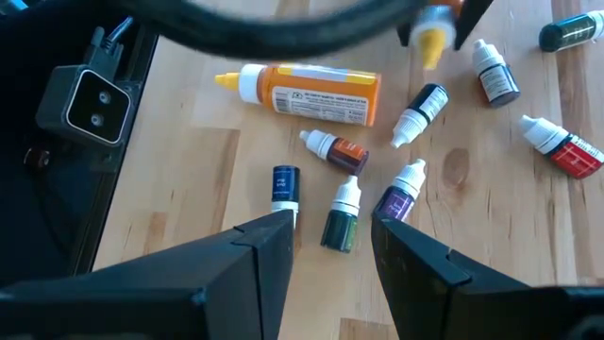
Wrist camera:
Seen from the hand camera, aiming at the orange bottle near (317, 93) calls for a shift up.
According to the wrist camera, the food coloring bottle near (569, 151) sits relative to the claw's center line at 0.004 m up.
Horizontally, the food coloring bottle near (569, 151) is offset from the gripper to the right.
The approach-axis offset between the TCP and the orange bottle near (317, 93) is 0.107 m.
